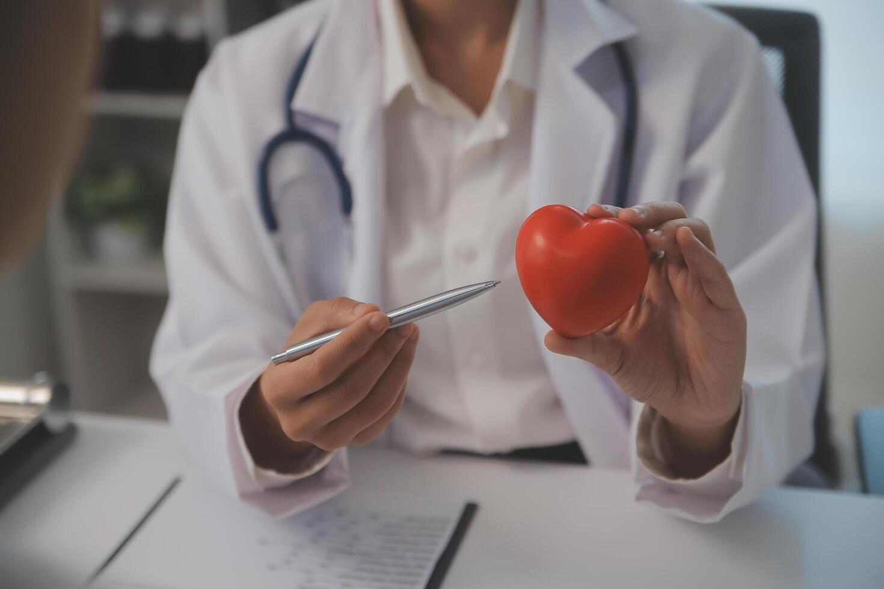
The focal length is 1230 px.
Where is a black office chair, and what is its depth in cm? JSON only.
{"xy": [804, 118], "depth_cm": 100.1}
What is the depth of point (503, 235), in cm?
87.7
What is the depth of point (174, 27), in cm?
146.3
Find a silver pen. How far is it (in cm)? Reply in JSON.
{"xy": [394, 317], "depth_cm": 68.2}
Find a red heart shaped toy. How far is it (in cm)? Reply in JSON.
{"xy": [579, 268], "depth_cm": 67.9}
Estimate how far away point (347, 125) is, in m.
0.909
